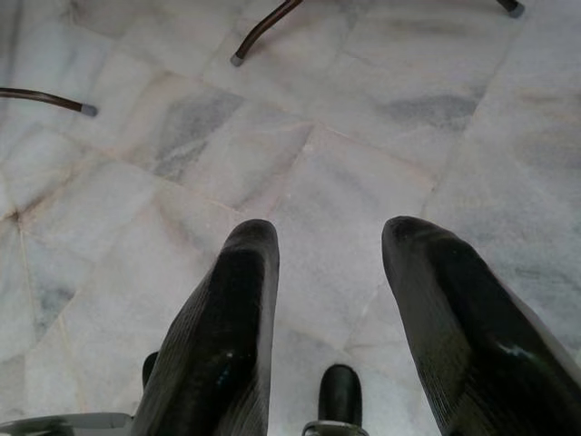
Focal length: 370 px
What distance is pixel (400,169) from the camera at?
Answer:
Approx. 74.6 centimetres
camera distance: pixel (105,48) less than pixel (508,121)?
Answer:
No
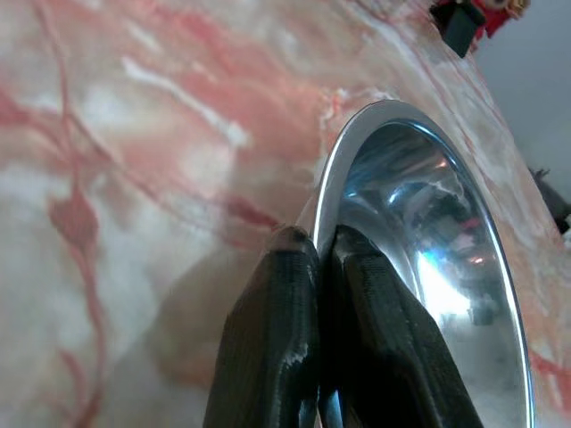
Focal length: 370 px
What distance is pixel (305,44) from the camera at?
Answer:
Approx. 30.6 centimetres
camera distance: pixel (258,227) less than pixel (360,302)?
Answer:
No
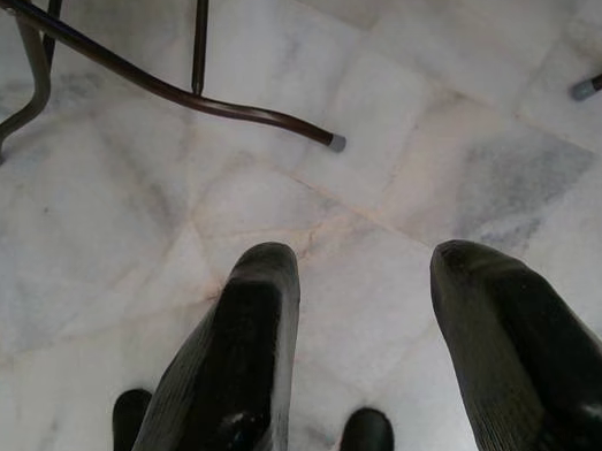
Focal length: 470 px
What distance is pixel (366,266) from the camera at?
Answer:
Approx. 70.2 centimetres
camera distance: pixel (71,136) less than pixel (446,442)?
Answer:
No
